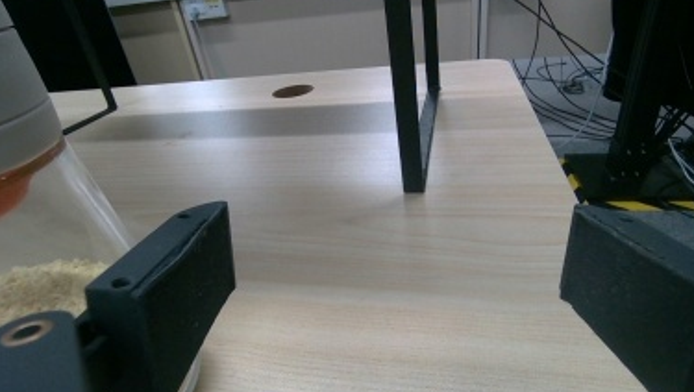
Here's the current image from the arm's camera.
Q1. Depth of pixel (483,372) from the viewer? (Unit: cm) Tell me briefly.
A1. The camera sees pixel (483,372) at a depth of 17.1 centimetres.

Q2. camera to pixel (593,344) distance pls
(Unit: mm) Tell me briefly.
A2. In camera coordinates, pixel (593,344) has a depth of 175 millimetres.

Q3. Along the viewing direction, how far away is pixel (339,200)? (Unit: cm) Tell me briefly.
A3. The z-distance from the camera to pixel (339,200) is 31.3 centimetres.

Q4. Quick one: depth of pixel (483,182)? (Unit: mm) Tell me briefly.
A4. Looking through the camera, pixel (483,182) is about 305 millimetres away.

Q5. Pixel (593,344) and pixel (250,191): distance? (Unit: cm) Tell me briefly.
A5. A straight line from pixel (593,344) to pixel (250,191) would be 26.8 centimetres long.

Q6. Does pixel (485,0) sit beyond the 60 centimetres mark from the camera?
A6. yep

